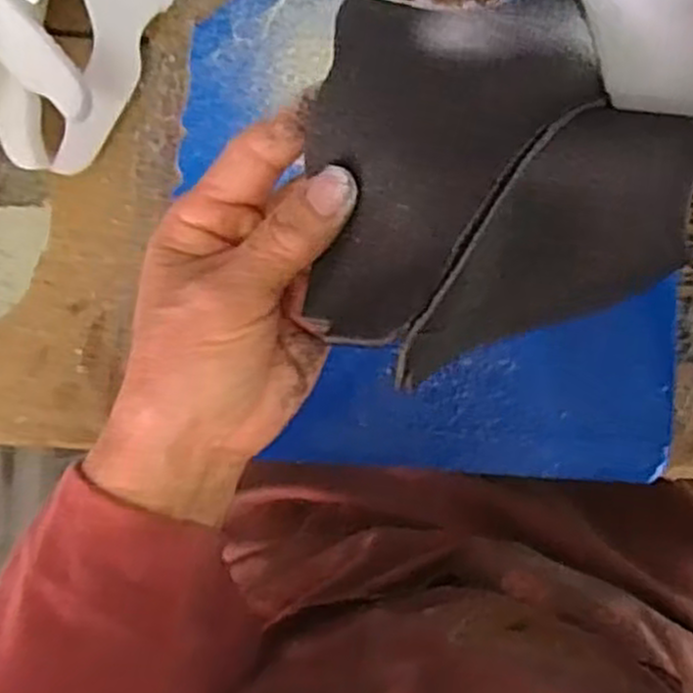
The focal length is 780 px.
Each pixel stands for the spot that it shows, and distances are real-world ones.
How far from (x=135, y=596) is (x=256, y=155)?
6.58 inches

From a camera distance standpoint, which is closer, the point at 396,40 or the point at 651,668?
the point at 396,40

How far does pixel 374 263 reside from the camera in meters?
0.278

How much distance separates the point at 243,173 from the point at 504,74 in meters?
0.103

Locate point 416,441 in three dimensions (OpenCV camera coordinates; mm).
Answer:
(43, 54, 460)

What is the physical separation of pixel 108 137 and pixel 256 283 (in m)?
0.243

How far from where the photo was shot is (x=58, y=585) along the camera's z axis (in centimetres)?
30.7

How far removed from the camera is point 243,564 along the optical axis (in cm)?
54.3

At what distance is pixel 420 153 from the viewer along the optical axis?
27.3cm

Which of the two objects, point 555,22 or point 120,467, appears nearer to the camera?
point 555,22

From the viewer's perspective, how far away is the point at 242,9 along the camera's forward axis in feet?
1.535

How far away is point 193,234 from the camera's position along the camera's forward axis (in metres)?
0.300

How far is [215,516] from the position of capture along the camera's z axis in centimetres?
33.1

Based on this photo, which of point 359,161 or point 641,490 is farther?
point 641,490

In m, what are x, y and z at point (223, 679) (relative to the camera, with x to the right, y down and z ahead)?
(-0.049, 0.140, 0.363)

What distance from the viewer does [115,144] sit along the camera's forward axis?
0.478 m

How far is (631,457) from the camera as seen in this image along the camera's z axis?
17.43 inches

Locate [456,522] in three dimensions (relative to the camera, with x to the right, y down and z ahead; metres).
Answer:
(0.076, 0.116, 0.530)

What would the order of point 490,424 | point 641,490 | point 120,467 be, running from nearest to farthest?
1. point 120,467
2. point 490,424
3. point 641,490

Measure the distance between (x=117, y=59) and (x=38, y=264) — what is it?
0.417 ft

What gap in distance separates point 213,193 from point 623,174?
15.0 cm

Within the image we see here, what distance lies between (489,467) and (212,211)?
238 mm

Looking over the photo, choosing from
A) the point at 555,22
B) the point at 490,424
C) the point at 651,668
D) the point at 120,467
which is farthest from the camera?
the point at 490,424
